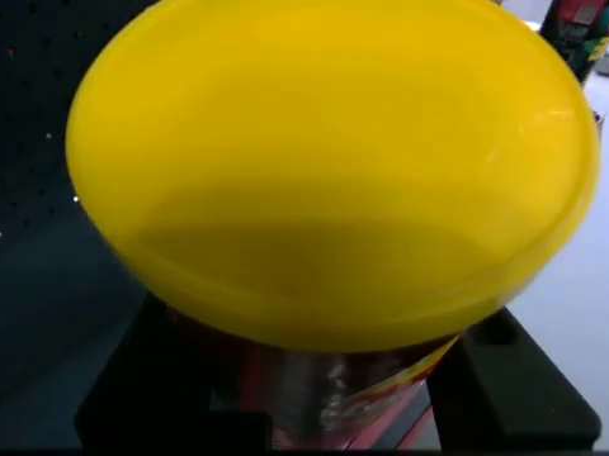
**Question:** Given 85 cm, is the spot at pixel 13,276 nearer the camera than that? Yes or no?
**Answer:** Yes

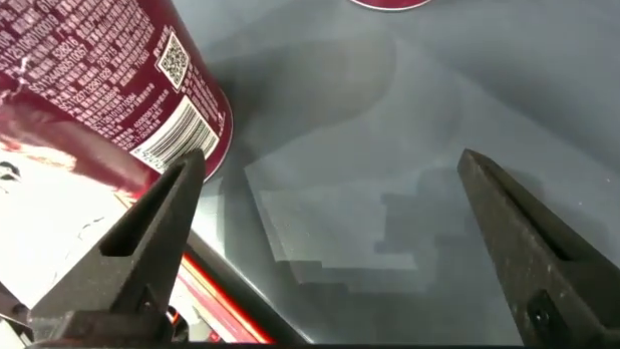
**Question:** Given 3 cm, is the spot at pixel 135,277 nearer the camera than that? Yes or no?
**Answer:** No

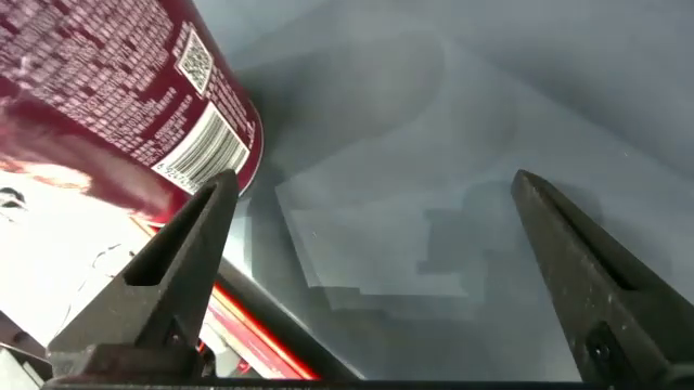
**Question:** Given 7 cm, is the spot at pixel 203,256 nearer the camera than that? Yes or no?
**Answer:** No

